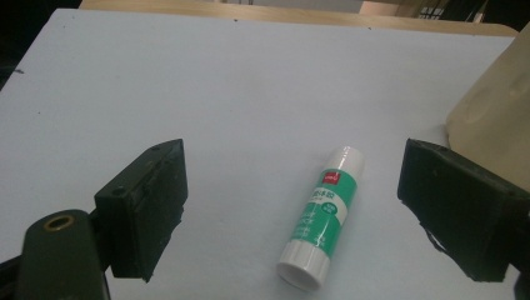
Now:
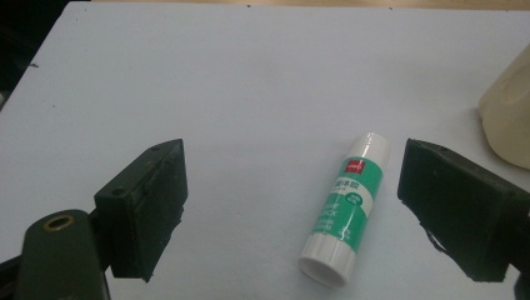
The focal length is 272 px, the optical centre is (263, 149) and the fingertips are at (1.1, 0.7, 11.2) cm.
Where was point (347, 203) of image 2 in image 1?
[323, 212]
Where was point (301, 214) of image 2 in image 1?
[281, 222]
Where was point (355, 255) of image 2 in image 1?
[329, 261]
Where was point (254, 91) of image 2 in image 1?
[238, 103]
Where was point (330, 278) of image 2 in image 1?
[305, 282]
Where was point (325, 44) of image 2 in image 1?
[307, 60]
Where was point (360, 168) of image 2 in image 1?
[336, 179]
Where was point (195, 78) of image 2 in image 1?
[182, 87]
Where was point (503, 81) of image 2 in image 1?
[466, 101]
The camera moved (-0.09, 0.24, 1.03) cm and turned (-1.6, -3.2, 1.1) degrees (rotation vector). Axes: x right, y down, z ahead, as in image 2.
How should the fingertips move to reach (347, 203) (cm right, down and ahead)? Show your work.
Match in image 1: (323, 212)
Lens distortion: small
Without the rotation = (323, 212) rotated by (1.6, 3.2, -1.1) degrees = (340, 204)
Parallax in x = 340 - 347 = -7 px, too small to triangulate
Depth by eye: about 14.2 cm
Right of the camera = (x - centre x) * depth / focal length = (347 - 263) * 14.2 / 272 = 4.4 cm
Down from the camera = (y - centre y) * depth / focal length = (203 - 149) * 14.2 / 272 = 2.8 cm
Offset = (right, down, depth) - fingertips = (4.4, 2.8, 14.2) - (1.1, 0.7, 11.2) = (3.3, 2.1, 3.0) cm
Between the fingers? no
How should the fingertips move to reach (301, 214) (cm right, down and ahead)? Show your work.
Match in image 1: (281, 222)
Lens distortion: small
Without the rotation = (281, 222) rotated by (1.6, 3.2, -1.1) degrees = (297, 214)
Parallax in x = 297 - 301 = -4 px, too small to triangulate
Depth by eye: about 16.2 cm
Right of the camera = (x - centre x) * depth / focal length = (301 - 263) * 16.2 / 272 = 2.3 cm
Down from the camera = (y - centre y) * depth / focal length = (214 - 149) * 16.2 / 272 = 3.9 cm
Offset = (right, down, depth) - fingertips = (2.3, 3.9, 16.2) - (1.1, 0.7, 11.2) = (1.2, 3.2, 5.0) cm
Between the fingers? no
